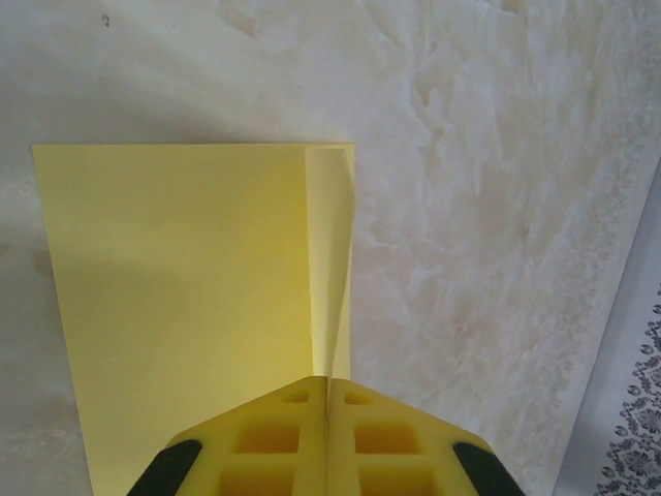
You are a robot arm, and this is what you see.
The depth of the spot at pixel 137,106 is 9.5 cm.
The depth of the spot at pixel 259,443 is 7.3 cm.
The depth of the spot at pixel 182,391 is 11.3 cm.
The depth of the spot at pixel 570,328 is 41.6 cm.
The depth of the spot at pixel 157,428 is 11.2 cm.
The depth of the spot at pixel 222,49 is 10.6 cm.
